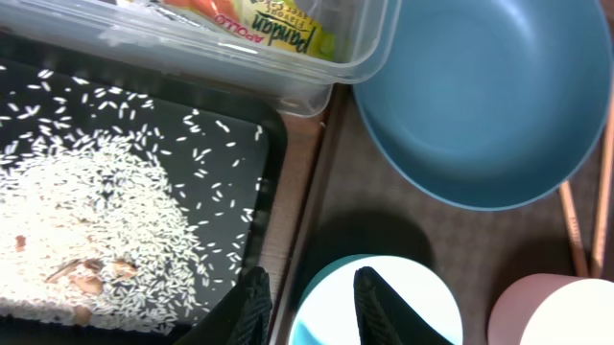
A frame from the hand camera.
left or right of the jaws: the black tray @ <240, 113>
left
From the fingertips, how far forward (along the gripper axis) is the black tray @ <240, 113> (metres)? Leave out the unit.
0.150
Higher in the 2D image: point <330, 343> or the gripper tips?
the gripper tips
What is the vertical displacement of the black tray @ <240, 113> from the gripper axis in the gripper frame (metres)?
0.012 up
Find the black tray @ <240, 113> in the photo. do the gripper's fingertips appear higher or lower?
lower
